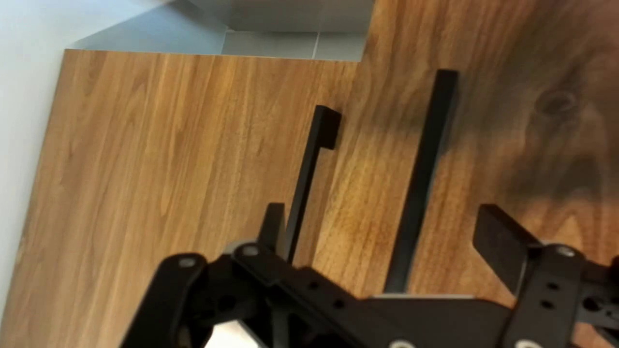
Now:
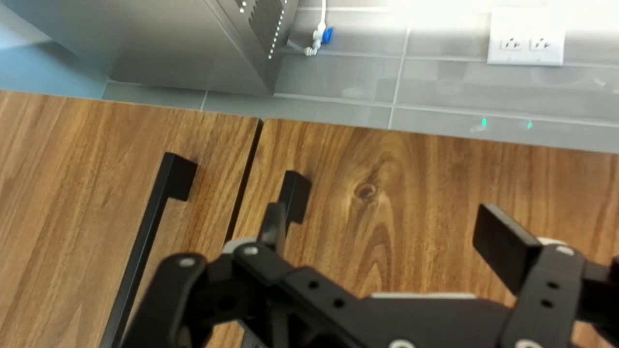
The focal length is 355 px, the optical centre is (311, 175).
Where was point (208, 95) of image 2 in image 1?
[320, 38]
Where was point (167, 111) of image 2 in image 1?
[307, 63]
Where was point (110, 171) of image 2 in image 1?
[260, 123]
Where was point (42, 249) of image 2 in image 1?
[213, 190]
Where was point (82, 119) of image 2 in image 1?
[231, 75]
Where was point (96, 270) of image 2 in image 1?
[259, 209]
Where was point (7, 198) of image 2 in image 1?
[180, 148]
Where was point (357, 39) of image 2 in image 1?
out of view
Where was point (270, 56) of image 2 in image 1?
out of view
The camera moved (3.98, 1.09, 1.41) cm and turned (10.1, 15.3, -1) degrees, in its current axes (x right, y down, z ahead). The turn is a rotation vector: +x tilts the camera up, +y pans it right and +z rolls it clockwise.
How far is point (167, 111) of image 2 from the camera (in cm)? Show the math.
Same point in image 1: (307, 63)
Lens distortion: small
With the camera's turn undone = (307, 63) rotated by (-10.1, -15.3, 1) degrees = (213, 125)
Shift in x = 213 - 167 = 46 px
Pixels from centre = 213 - 311 = -98 px
Depth = (focal length · move right - pixels from centre · move ahead) / shift = (355 · 3.98 - (-98) · 1.41) / 46 = (1412.9 - (-138.18)) / 46 = 1551.08 / 46 = 33.7 cm
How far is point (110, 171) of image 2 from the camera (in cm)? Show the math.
Same point in image 1: (260, 123)
Lens distortion: small
With the camera's turn undone = (260, 123) rotated by (-10.1, -15.3, 1) degrees = (158, 183)
Shift in x = 158 - 110 = 48 px
Pixels from centre = 158 - 311 = -153 px
Depth = (focal length · move right - pixels from centre · move ahead) / shift = (355 · 3.98 - (-153) · 1.41) / 48 = (1412.9 - (-215.73)) / 48 = 1628.63 / 48 = 33.9 cm
